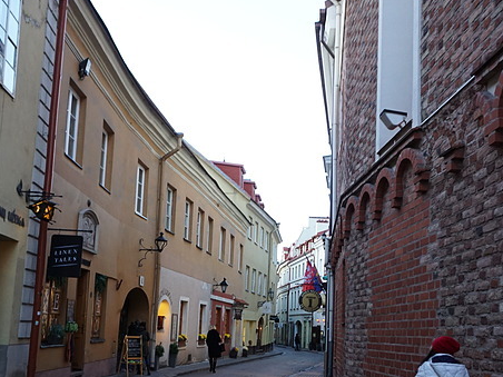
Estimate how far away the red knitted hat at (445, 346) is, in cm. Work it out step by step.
Edge pixels: (431, 343), (460, 346)
Actual size ≈ 24.3 cm
Size in the image = √((460 - 431)² + (346 - 343)²) = 29 px
Focal length ≈ 610 px
Distance = focal length × actual size / size in the image = 610 × 24.3 / 29 = 511.1 cm
